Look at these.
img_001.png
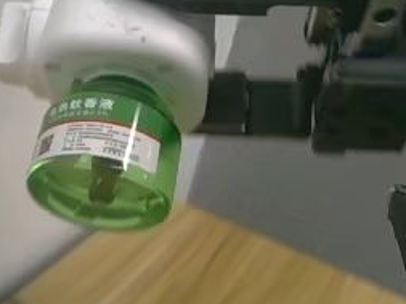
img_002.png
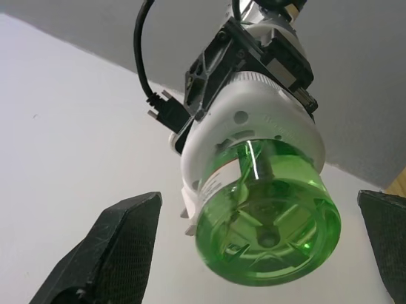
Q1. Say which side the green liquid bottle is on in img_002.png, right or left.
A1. right

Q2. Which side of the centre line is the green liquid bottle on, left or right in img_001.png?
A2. left

